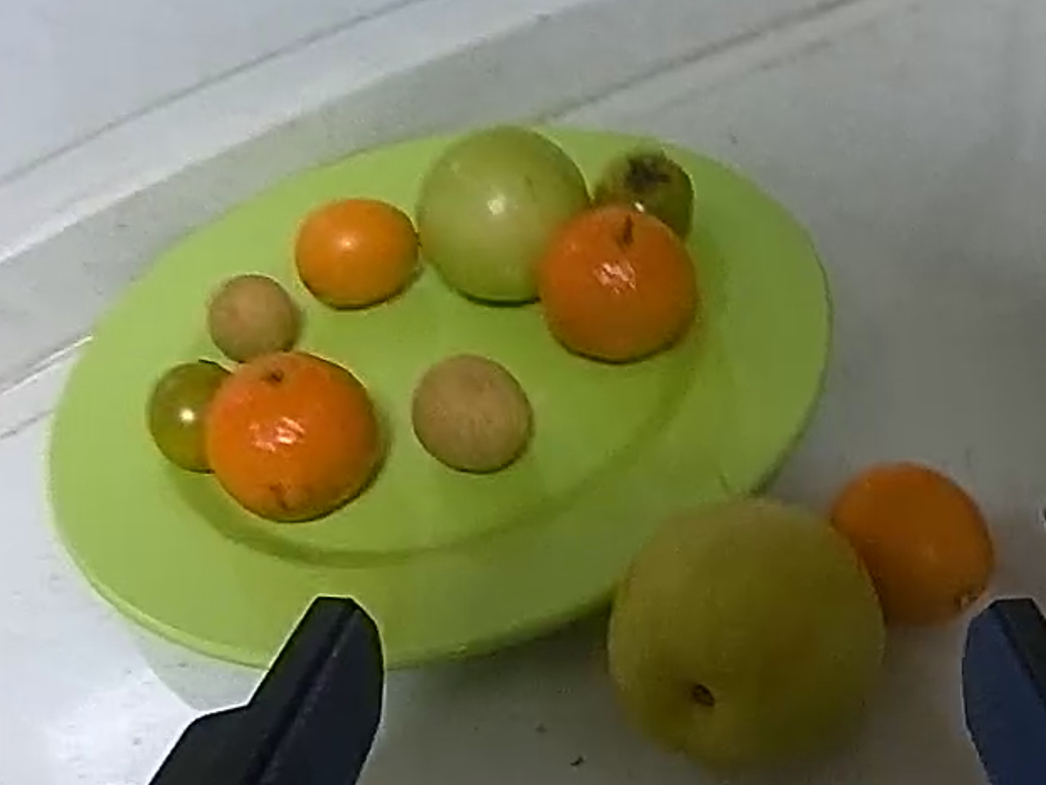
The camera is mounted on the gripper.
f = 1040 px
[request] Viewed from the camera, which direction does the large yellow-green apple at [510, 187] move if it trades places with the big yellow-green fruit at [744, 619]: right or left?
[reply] right
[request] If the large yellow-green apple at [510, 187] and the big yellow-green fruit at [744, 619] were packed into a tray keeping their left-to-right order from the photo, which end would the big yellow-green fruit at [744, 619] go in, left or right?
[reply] right
